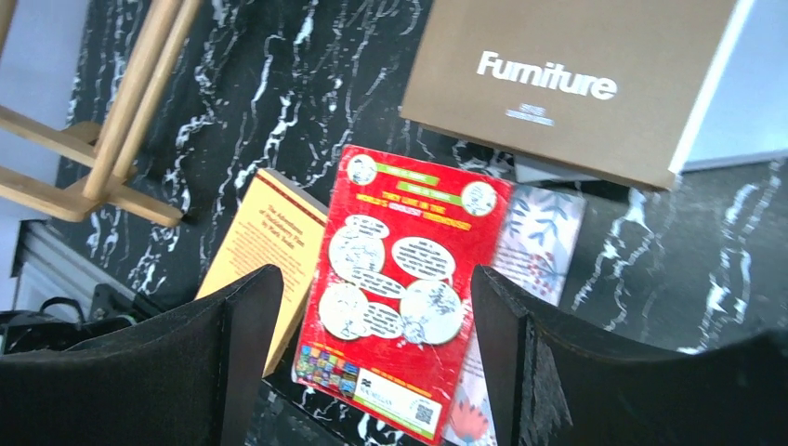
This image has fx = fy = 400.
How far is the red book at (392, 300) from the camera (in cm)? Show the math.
Real size ≈ 19.5 cm
Edge pixels: (364, 409), (429, 162)
Apparent size = √((429 - 364)² + (409 - 162)²) = 255 px
Depth = focal length · real size / apparent size = 400 · 19.5 / 255 = 30.6 cm
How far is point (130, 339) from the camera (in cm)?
7.9
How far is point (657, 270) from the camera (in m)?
0.264
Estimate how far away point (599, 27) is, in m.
0.207
